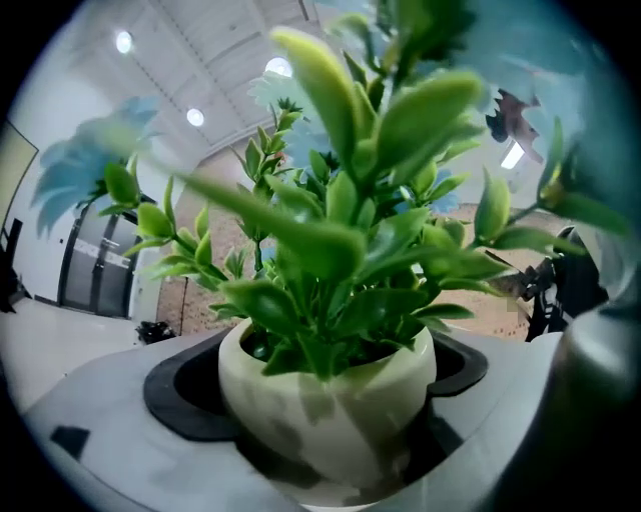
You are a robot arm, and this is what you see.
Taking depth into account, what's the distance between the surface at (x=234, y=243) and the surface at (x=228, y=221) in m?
0.52 m

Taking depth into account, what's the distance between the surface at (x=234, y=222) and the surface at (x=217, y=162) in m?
2.74 m

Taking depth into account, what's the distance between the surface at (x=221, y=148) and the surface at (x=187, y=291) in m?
4.40 m

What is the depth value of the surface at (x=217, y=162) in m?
3.33 m

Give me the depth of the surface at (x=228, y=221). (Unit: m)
2.31 m

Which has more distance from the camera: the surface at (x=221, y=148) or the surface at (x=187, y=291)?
The surface at (x=221, y=148)

